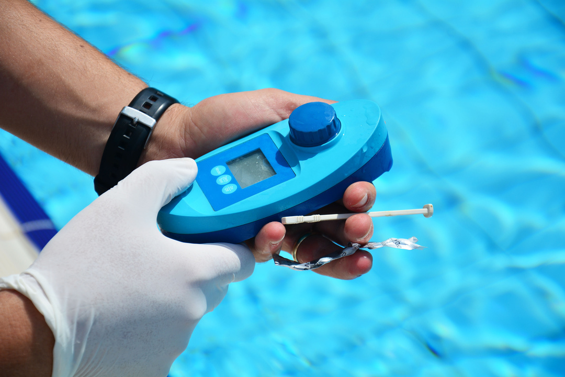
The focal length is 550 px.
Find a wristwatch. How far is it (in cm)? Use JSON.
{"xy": [131, 137], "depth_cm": 40.2}
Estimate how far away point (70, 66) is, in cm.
42.8
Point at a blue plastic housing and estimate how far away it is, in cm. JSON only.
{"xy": [286, 191], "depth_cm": 34.1}
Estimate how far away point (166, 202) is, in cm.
33.8
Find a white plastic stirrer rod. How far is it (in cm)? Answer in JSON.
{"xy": [343, 216], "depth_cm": 35.4}
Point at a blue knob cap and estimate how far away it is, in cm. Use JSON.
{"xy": [313, 124], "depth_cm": 34.6}
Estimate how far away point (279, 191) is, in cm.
34.1
